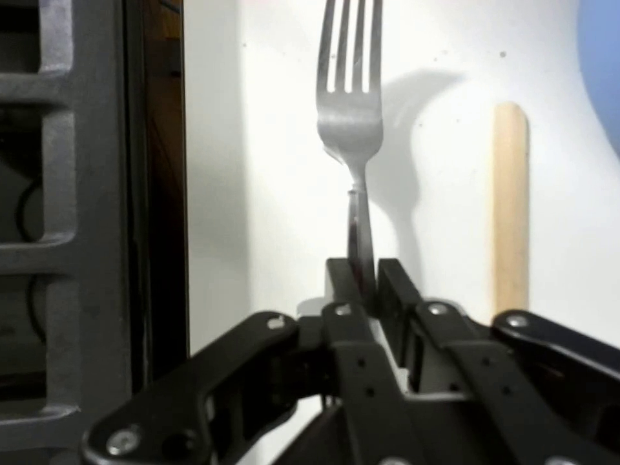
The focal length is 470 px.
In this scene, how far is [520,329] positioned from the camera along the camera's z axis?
0.395ft

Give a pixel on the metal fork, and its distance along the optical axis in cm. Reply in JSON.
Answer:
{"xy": [350, 123], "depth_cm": 17.4}

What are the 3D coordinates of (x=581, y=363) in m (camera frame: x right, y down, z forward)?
(0.059, 0.029, 0.108)

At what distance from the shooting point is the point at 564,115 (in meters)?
0.216

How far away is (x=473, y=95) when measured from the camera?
0.206 metres

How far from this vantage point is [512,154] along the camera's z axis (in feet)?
0.683

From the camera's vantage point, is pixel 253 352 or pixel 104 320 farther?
pixel 104 320

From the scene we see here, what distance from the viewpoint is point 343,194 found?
192mm

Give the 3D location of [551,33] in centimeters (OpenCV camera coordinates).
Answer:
(10.5, -8.7, 21.6)

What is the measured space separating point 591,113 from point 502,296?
91 mm

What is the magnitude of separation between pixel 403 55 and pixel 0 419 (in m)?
0.193

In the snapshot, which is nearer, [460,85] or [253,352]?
[253,352]

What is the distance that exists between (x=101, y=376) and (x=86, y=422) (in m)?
0.014

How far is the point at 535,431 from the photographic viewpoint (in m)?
0.078

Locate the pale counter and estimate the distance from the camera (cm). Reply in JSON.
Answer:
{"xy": [282, 213], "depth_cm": 18.6}

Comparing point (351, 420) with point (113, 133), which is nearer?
point (351, 420)

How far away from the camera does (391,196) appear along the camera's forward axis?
0.644ft

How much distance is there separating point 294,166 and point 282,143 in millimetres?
10

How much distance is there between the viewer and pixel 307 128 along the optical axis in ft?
0.623
